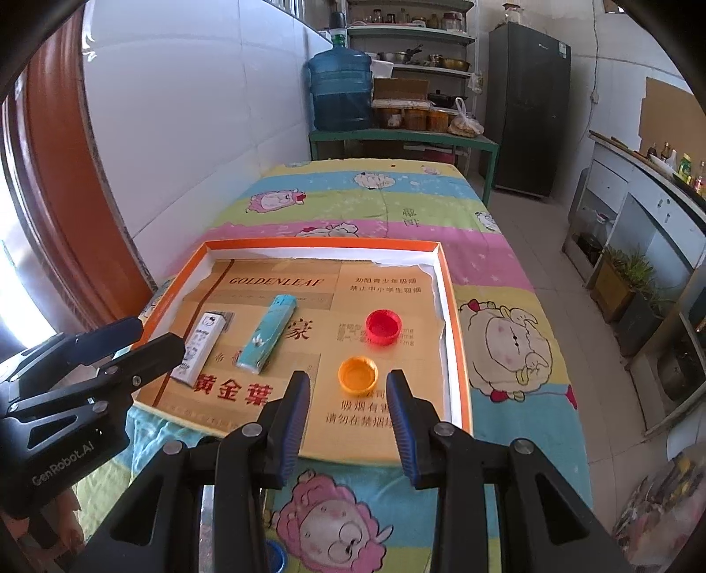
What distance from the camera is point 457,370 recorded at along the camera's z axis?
192mm

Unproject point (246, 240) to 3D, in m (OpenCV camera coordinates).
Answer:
(-0.131, -0.084, 0.315)

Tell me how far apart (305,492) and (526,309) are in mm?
280

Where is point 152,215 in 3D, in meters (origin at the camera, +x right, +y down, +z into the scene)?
(-0.295, -0.138, 0.306)

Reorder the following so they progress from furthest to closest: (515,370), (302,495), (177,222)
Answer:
(177,222) > (515,370) > (302,495)

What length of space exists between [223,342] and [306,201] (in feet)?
1.039

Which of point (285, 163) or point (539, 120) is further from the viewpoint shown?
point (539, 120)

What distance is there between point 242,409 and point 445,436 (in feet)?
0.572

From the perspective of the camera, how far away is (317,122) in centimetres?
98.3

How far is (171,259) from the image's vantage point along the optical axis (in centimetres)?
36.3

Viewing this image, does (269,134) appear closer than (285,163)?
Yes

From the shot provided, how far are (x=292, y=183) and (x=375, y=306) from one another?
0.415 meters

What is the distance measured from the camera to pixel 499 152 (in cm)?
158.1

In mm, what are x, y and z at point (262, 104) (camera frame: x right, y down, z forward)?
(-242, -558, 557)

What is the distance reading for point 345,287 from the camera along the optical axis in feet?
0.937

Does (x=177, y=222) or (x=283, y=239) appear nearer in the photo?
(x=283, y=239)

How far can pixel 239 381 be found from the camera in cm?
21.3

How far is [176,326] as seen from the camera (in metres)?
0.256

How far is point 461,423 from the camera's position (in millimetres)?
163

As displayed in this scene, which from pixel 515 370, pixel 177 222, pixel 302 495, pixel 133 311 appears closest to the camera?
pixel 302 495

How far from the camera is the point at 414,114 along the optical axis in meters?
0.925

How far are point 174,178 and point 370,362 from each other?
0.414 m

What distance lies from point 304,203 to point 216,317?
28.8 centimetres
